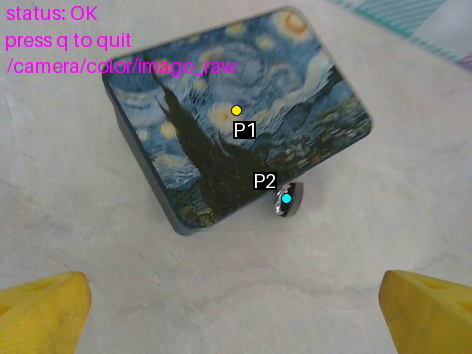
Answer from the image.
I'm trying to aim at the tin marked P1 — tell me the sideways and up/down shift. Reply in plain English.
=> To line the gripper up with the tin marked P1, it should move 0.3 centimetres right and 2.5 centimetres up.
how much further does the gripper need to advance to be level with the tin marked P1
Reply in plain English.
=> Depth-wise, along the approach, the tin marked P1 lies in front of the fingers by 13.6 centimetres.
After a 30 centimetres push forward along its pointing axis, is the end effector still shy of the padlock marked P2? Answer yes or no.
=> no
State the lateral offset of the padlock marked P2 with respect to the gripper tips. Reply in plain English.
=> The side offset from the fingertips to the padlock marked P2 works out to 4.5 centimetres right.
